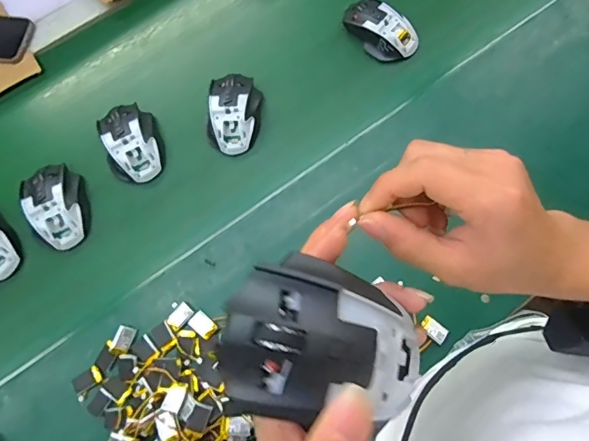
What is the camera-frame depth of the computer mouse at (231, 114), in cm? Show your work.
Edges: (236, 73), (233, 156)
Actual span across the line of sight ≈ 11.5 cm
Span in the image = √((236 - 233)² + (156 - 73)²) = 83 px
Focal length ≈ 460 px
Depth = focal length × actual span / span in the image = 460 × 11.5 / 83 = 63.7 cm
